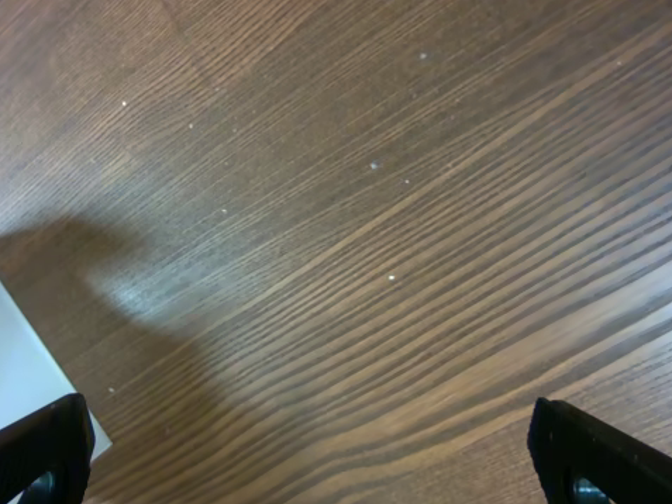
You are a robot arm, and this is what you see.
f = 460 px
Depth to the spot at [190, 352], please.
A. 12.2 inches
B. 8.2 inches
A
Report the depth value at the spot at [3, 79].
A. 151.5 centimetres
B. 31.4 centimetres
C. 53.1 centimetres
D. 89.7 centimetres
B
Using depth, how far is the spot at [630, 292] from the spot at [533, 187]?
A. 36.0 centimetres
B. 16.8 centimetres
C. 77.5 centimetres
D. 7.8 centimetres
D
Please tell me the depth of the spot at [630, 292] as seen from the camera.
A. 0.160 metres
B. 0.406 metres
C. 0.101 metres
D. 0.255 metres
D
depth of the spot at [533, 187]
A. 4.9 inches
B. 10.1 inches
B
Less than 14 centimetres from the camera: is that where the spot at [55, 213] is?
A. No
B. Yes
A
